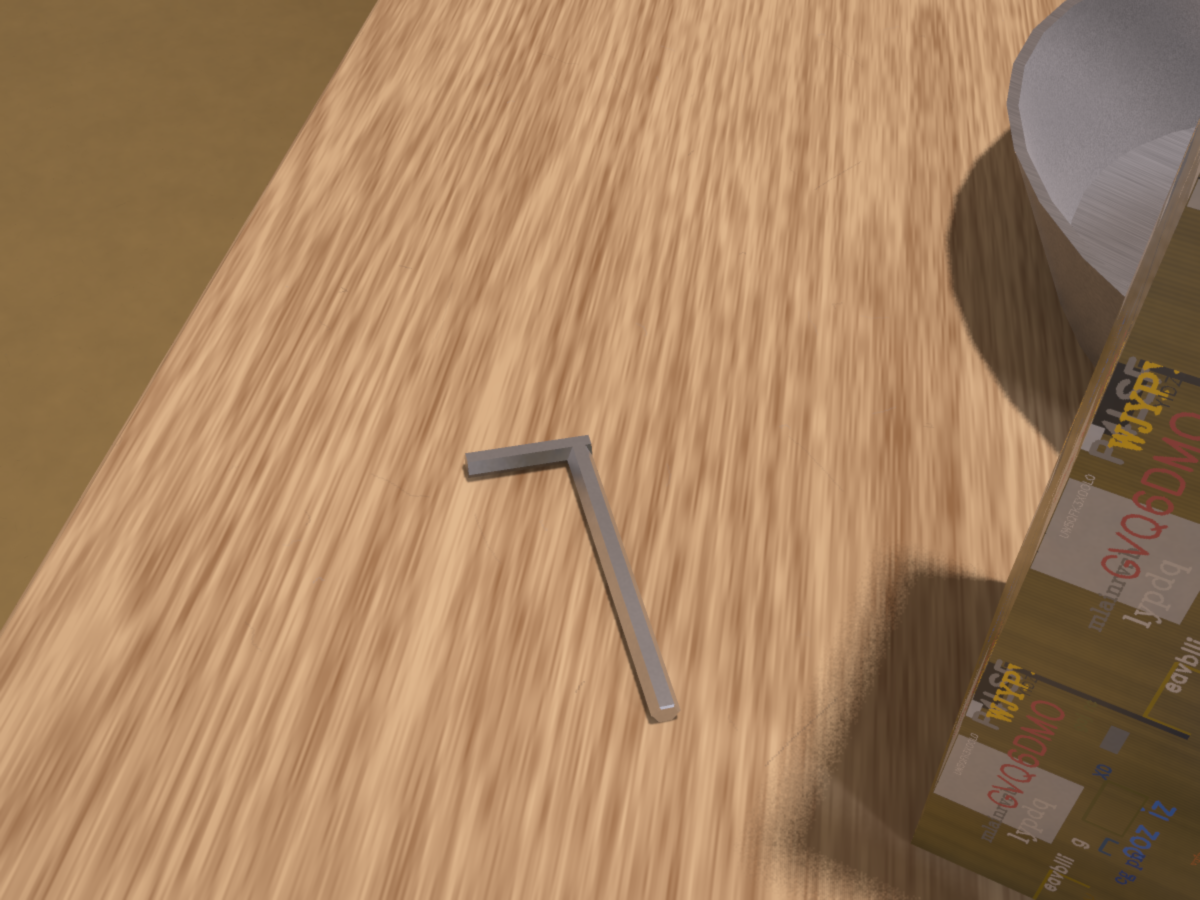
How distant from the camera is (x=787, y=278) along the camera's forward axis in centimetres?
34.8

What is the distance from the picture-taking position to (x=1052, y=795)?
0.209 m

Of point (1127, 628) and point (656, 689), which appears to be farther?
point (656, 689)

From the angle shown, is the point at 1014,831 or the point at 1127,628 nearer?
the point at 1127,628

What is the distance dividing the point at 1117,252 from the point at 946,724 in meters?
0.164

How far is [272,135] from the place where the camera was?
63.22 inches

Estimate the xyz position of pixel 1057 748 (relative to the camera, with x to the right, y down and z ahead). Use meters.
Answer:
(0.069, 0.045, 0.201)

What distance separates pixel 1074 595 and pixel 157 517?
188 millimetres

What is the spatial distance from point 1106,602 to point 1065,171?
0.714 ft

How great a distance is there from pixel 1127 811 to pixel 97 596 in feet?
0.637

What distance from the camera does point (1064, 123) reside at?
1.196 ft

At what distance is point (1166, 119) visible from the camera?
1.304 feet

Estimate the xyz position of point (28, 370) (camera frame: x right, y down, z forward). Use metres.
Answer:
(-0.560, -0.078, 1.299)

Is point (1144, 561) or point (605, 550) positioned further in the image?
point (605, 550)

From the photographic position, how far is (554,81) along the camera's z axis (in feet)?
1.354

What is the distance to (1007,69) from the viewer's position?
43.0 cm

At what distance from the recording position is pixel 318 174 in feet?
1.221
